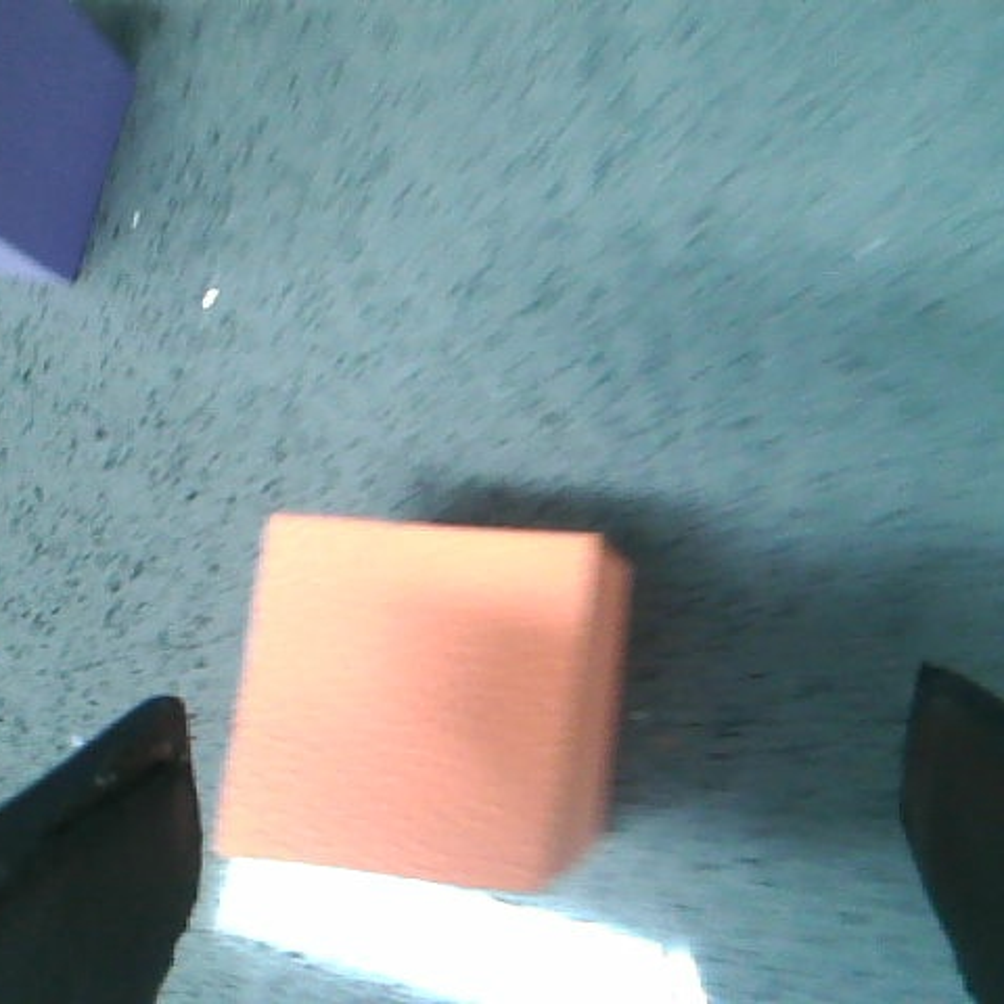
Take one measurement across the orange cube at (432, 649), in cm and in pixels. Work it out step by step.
Physical span ≈ 5.7 cm
Edges: (405, 876), (447, 527)
Apparent span = √((447 − 405)² + (876 − 527)²) = 352 px
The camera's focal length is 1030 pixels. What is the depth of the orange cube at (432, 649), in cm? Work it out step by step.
Distance from the camera = focal length × physical span / apparent span = 1030 × 5.7 / 352 = 16.7 cm
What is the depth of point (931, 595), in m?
0.219
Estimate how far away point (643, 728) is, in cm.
22.4
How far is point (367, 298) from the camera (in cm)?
25.5
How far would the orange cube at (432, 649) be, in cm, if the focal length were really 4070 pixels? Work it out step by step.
Distance from the camera = focal length × physical span / apparent span = 4070 × 5.7 / 352 = 65.9 cm
